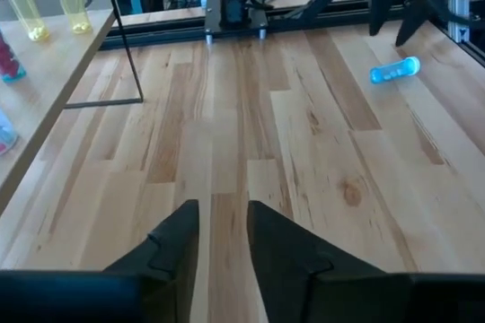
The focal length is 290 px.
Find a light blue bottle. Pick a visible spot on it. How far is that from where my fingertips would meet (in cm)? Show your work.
Where the fingertips would meet: pixel (228, 214), depth: about 11.0 cm
Light blue bottle: pixel (406, 67), depth: about 42.2 cm
Forward = object depth - fingertip depth = 42.2 - 11.0 = 31.2 cm
Right of the fingertips: about 29.1 cm
Down from the fingertips: about -16.0 cm
Straight-line distance = sqrt(forward^2 + right^2 + down^2) = sqrt(31.2^2 + 29.1^2 + (-16.0)^2) = 45.6 cm
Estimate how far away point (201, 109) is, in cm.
44.5
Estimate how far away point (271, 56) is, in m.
0.523
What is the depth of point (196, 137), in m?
0.404
